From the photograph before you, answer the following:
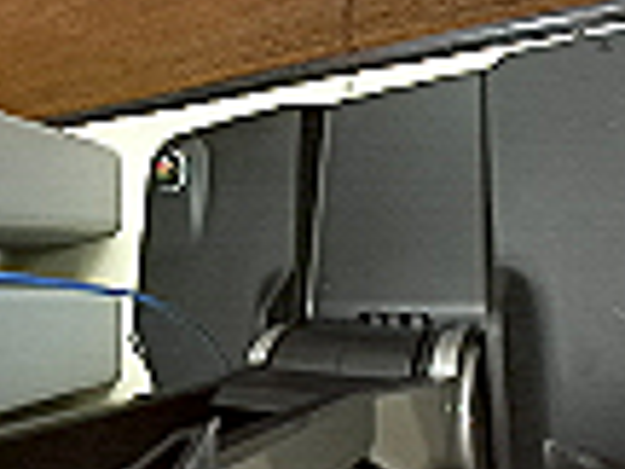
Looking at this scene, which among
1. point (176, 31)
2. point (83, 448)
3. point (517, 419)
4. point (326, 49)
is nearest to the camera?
point (83, 448)

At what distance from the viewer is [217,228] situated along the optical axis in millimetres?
587

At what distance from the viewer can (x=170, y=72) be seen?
100.9 centimetres

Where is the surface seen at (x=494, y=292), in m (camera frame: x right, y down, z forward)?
(0.143, 0.045, 0.416)

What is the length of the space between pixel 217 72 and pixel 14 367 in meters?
0.60

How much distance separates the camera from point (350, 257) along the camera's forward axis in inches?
20.72

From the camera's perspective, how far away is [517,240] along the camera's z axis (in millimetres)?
417

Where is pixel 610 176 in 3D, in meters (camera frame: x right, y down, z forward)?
(0.225, -0.044, 0.401)

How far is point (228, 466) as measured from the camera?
8.19 inches

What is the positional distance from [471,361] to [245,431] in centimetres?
18.7

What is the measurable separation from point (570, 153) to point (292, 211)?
0.845ft

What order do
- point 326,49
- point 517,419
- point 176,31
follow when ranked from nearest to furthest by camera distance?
point 517,419 → point 326,49 → point 176,31

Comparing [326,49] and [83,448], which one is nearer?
[83,448]

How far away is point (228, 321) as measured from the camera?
554 millimetres

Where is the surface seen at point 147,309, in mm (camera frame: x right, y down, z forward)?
(-195, 89, 616)

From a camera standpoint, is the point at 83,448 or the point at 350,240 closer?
the point at 83,448

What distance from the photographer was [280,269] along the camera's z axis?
1.741 ft

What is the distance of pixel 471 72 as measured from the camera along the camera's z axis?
507 mm

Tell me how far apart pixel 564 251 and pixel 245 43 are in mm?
679

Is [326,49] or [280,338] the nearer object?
[280,338]

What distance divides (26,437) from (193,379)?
340mm

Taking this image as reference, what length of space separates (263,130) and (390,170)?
15.0 cm

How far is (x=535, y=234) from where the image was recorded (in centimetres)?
41.3
